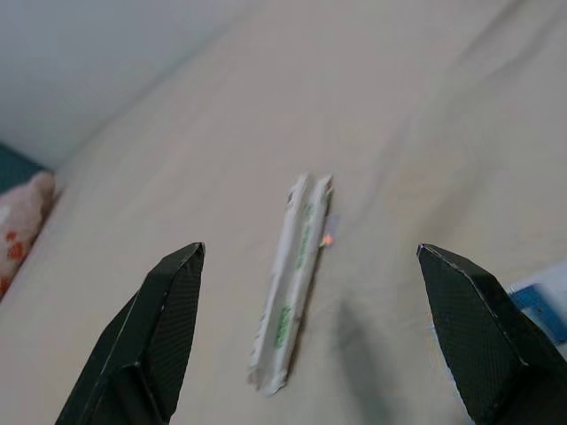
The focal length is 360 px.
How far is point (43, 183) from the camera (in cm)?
91.4
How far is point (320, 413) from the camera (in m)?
0.164
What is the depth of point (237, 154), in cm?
37.9
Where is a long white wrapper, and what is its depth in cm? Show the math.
Location: (292, 278)
Edge pixels: (264, 394), (315, 177)
Size in the image = √((315 − 264)² + (394 − 177)²) = 223 px
Physical size ≈ 14.4 cm
Depth = focal length × physical size / size in the image = 360 × 14.4 / 223 = 23.2 cm
